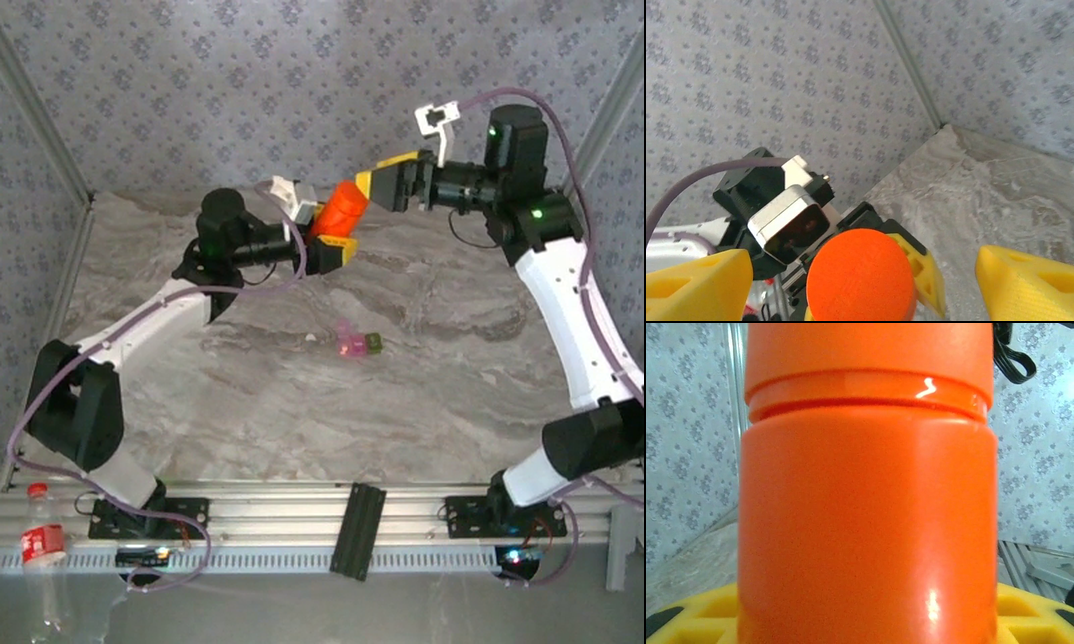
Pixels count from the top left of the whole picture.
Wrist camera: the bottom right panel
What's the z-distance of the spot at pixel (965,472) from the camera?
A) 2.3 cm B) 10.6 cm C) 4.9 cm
C) 4.9 cm
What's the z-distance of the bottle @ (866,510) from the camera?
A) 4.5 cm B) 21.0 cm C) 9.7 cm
A) 4.5 cm
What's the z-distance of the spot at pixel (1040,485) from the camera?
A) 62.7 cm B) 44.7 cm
A) 62.7 cm
